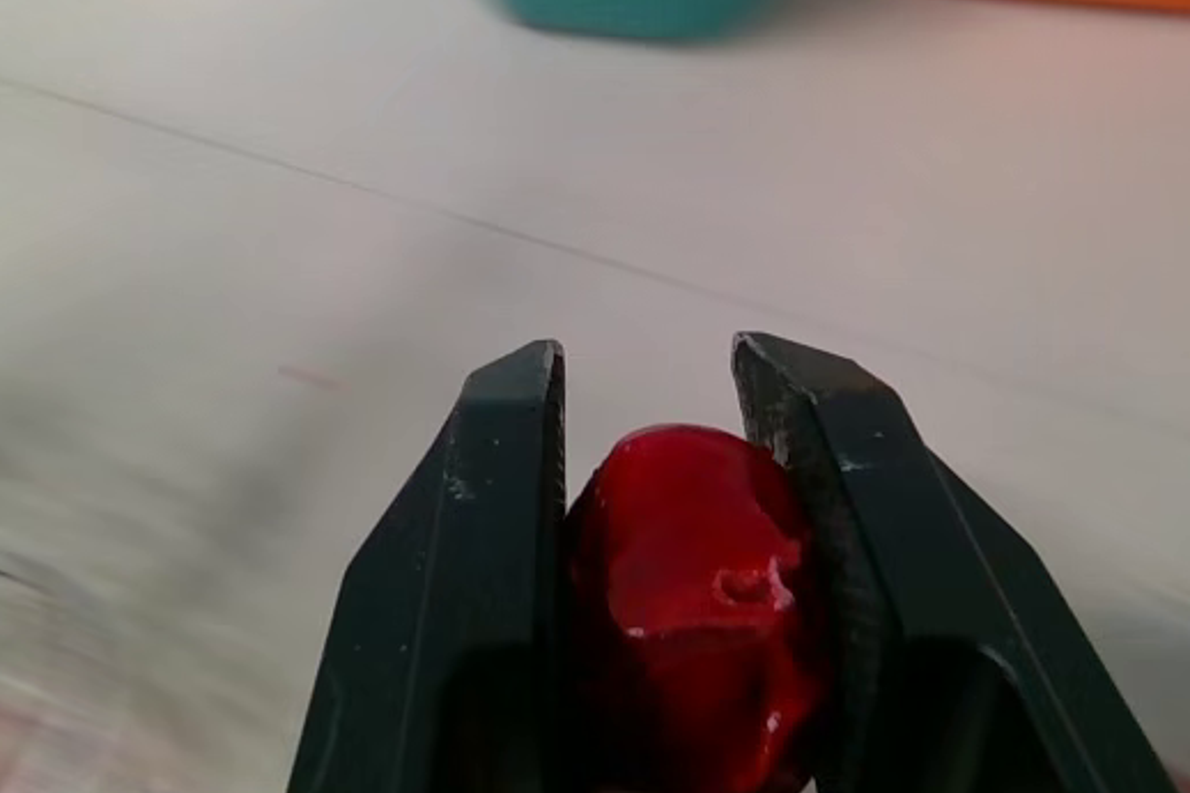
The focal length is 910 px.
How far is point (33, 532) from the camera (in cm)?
28.8
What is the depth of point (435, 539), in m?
0.062
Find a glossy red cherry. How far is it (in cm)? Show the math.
Pixel: (697, 605)
Endpoints: (568, 642), (825, 627)
Apparent span = √((825 - 568)² + (642 - 627)²) = 257 px
Actual span ≈ 1.8 cm
Depth = focal length · actual span / apparent span = 910 · 1.8 / 257 = 6.4 cm
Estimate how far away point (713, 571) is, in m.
0.065
